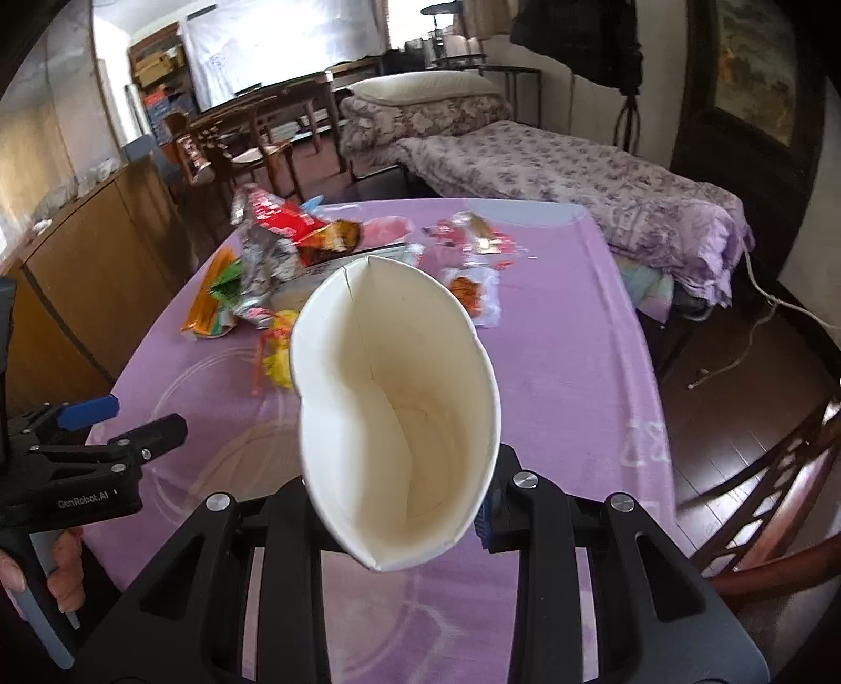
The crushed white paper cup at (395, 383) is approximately 5.0 centimetres in width.
